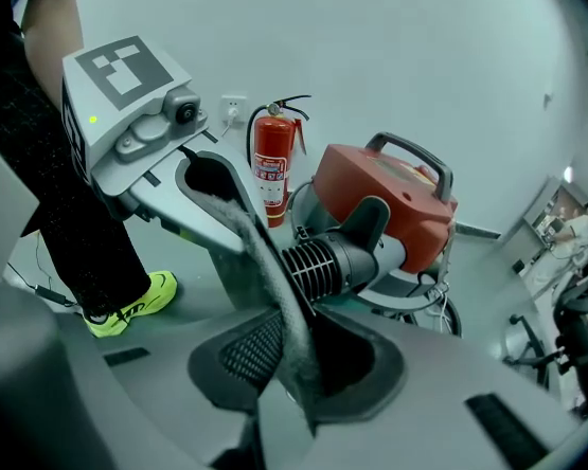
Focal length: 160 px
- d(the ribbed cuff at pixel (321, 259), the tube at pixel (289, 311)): 4.7 cm
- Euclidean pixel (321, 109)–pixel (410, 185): 48.2 cm
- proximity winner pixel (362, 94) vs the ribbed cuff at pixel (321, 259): The ribbed cuff at pixel (321, 259)
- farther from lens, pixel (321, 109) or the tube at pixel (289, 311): Pixel (321, 109)
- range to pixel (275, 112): 38.6 cm
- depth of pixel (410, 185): 15.0 cm
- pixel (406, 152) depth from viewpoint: 54.6 cm
